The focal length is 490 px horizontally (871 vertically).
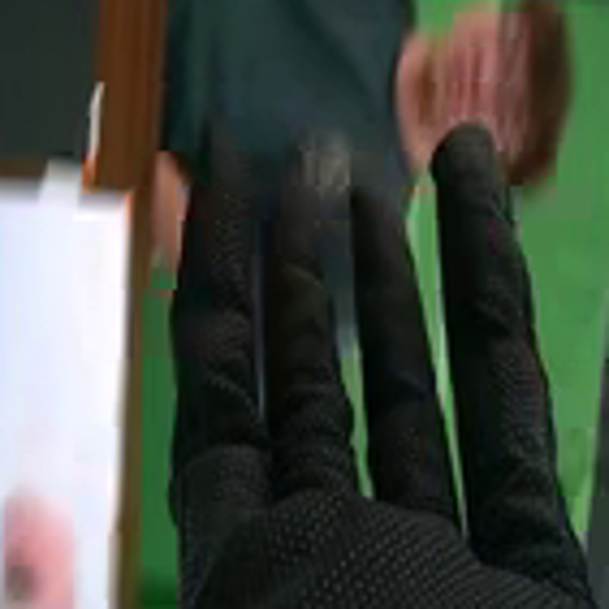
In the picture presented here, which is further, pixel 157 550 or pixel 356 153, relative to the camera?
pixel 157 550

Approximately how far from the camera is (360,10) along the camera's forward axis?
32.96 inches

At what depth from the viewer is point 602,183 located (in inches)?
53.27

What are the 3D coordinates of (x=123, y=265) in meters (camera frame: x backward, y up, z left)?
(-0.401, 0.018, 0.142)

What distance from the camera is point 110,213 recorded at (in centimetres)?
37.2

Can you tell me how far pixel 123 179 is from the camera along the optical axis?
1.294 feet

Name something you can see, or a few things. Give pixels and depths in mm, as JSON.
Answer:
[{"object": "pink flower", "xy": [41, 563], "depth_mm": 272}]

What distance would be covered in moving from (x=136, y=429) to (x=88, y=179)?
0.151m

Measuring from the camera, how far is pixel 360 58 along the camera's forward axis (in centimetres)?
83.5

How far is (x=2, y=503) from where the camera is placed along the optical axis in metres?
0.266

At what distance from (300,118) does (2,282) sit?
60.7cm

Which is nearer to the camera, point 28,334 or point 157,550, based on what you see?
point 28,334

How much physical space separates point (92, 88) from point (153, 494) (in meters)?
1.183

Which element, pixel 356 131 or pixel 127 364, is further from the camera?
pixel 356 131

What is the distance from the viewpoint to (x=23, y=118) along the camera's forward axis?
0.872 ft

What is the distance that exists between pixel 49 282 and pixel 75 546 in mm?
111

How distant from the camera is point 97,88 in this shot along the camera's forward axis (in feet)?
1.129

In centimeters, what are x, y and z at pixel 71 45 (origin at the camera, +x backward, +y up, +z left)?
(-30.6, 8.8, 13.9)
